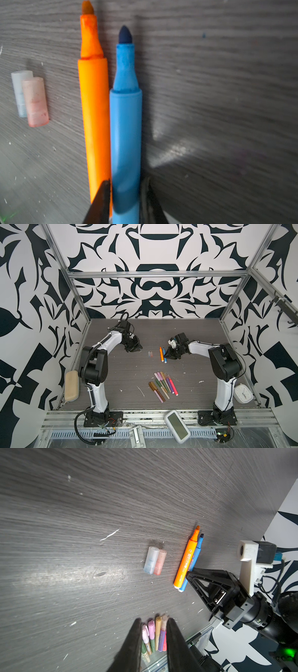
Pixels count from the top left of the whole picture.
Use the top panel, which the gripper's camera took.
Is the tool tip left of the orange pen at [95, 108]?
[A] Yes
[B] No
[B]
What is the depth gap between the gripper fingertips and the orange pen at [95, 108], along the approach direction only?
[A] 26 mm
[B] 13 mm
[B]
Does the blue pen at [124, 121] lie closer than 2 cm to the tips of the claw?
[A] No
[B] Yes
[A]
